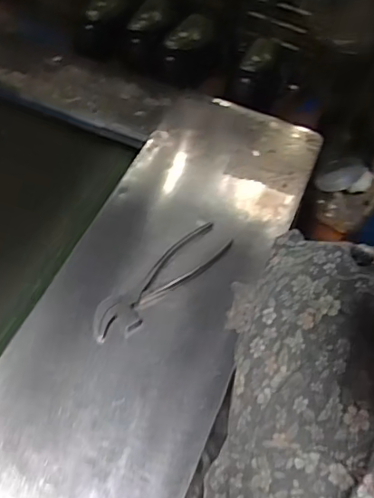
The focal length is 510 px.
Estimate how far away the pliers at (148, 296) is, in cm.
58.8
